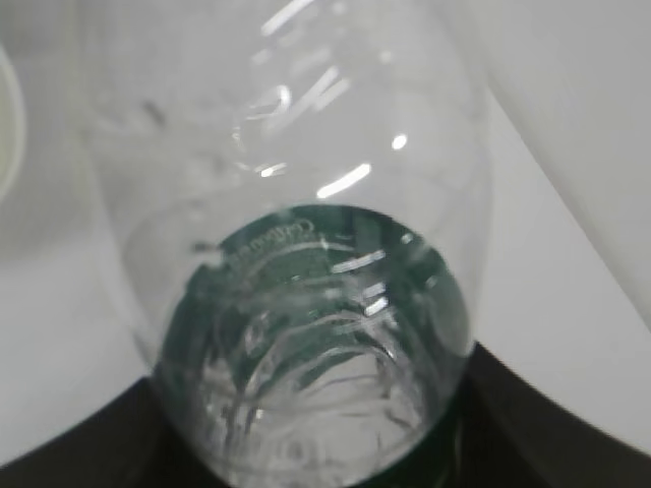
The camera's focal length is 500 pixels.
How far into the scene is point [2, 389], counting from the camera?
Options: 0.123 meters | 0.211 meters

0.211 meters

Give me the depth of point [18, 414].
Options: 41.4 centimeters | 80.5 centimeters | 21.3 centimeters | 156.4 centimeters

21.3 centimeters

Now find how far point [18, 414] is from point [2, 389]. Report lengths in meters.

0.012 meters

